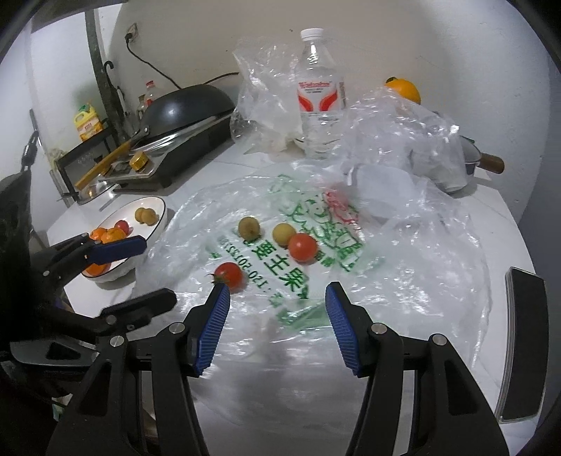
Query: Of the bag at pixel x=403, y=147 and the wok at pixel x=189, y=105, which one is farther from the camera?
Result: wok
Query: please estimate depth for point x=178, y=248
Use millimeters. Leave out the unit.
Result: 225
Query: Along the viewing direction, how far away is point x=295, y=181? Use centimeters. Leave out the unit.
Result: 24.3
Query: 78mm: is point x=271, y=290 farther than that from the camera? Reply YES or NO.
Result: YES
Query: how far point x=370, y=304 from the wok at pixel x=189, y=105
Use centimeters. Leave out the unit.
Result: 55.7
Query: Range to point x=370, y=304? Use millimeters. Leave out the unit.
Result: 143
